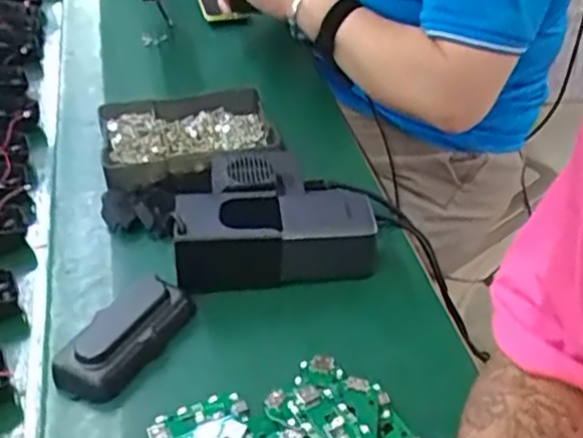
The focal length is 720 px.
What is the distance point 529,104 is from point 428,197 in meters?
0.176

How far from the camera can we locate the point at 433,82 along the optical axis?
0.705 m

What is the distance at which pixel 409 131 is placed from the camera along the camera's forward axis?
0.869 metres

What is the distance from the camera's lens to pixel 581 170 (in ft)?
1.047

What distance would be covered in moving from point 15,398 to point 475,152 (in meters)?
0.590

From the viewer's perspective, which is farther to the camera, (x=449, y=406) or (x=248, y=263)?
(x=248, y=263)

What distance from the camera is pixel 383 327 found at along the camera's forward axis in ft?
1.697

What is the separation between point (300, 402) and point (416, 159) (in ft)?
1.572

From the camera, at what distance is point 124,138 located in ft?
2.291

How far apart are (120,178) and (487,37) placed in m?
0.375

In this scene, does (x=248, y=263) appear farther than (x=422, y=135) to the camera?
No

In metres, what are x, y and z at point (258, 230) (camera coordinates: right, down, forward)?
(-0.025, 0.009, 0.544)

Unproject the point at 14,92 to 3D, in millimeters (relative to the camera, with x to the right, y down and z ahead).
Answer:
(-310, -141, 820)

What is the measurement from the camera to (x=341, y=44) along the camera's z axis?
2.483ft

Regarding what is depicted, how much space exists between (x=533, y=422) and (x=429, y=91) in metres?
0.423

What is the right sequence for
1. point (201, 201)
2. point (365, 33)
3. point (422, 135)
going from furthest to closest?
point (422, 135) → point (365, 33) → point (201, 201)

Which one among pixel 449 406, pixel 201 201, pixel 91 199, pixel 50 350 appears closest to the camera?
pixel 449 406

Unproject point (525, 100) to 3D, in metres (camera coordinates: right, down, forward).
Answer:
(0.293, -0.148, 0.895)

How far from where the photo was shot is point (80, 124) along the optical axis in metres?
0.785

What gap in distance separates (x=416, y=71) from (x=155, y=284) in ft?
1.121

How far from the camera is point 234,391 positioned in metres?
0.493

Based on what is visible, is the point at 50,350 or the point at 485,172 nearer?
the point at 50,350

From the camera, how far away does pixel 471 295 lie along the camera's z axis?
3.251 feet
